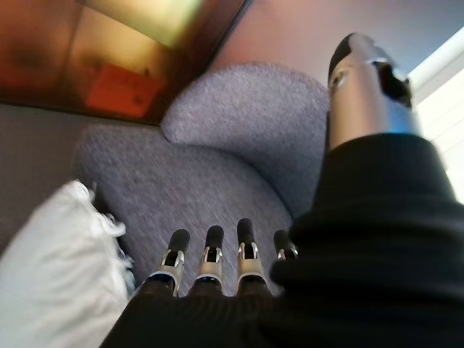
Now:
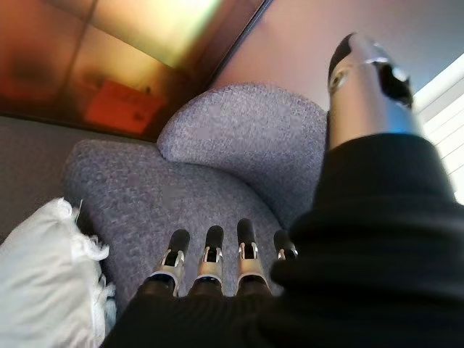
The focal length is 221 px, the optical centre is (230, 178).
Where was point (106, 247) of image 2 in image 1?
[123, 224]
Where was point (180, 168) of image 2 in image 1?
[184, 150]
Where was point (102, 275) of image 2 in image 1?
[120, 250]
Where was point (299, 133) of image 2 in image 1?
[300, 112]
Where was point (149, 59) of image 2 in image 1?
[146, 39]
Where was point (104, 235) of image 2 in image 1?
[119, 213]
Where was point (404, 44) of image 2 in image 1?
[407, 17]
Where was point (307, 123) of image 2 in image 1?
[308, 101]
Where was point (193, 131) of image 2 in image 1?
[195, 113]
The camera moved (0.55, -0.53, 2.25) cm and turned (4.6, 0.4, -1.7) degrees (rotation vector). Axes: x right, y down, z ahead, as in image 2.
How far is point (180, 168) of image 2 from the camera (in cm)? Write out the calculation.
Same point in image 1: (184, 150)
Lens distortion: small
With the camera's turn undone = (184, 150) rotated by (-4.6, -0.4, 1.7) degrees = (183, 166)
Shift in x = 183 - 180 = 3 px, too small to triangulate
Depth by eye ≈ 59.7 cm
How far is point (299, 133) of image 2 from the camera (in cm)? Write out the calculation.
Same point in image 1: (300, 112)
Lens distortion: small
With the camera's turn undone = (300, 112) rotated by (-4.6, -0.4, 1.7) degrees = (299, 133)
Shift in x = 299 - 299 = 0 px, too small to triangulate
Depth by eye ≈ 75.2 cm
